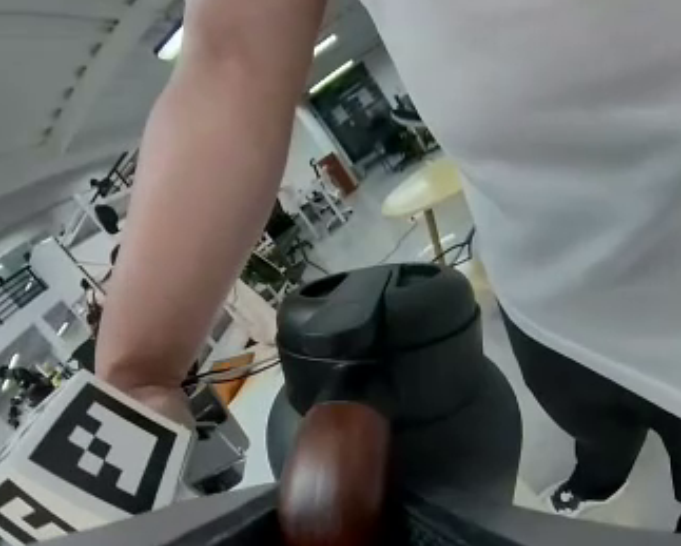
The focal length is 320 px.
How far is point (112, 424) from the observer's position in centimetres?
11.2

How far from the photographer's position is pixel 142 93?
122.29 inches

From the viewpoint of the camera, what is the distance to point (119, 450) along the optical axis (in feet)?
0.341

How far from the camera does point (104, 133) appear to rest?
3.057 m

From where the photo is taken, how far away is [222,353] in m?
2.496

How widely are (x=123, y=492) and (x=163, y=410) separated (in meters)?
0.076

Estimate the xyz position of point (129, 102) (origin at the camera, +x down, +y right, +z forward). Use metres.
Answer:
(-1.993, -2.304, 3.035)

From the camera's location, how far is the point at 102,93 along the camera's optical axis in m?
2.503

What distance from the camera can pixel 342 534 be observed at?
62mm

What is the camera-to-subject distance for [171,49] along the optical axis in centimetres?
223.8

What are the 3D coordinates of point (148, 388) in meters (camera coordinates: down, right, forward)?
(0.071, -0.124, 0.176)

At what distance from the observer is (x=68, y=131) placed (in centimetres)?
238.7

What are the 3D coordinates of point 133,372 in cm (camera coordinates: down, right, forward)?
(6.0, -13.3, 17.5)
